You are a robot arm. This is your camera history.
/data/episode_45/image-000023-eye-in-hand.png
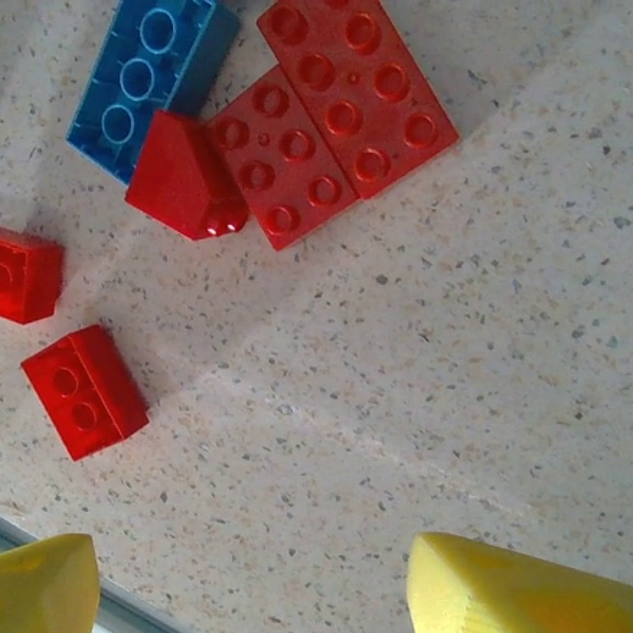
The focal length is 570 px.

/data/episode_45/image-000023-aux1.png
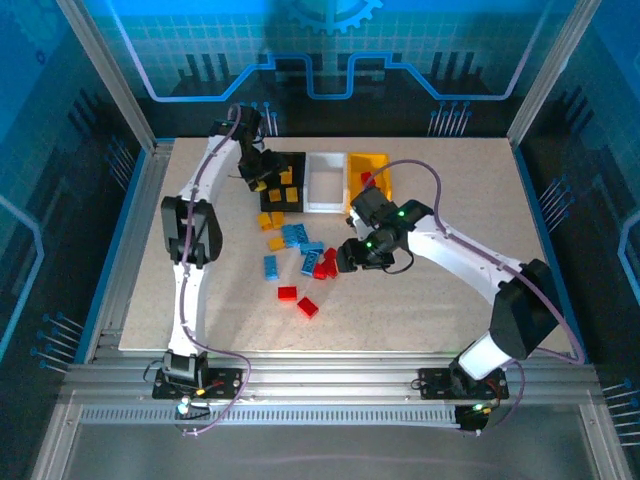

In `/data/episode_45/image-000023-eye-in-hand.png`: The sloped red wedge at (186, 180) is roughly 0.035 m across.
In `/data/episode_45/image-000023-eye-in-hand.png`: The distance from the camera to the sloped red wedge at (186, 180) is 0.177 m.
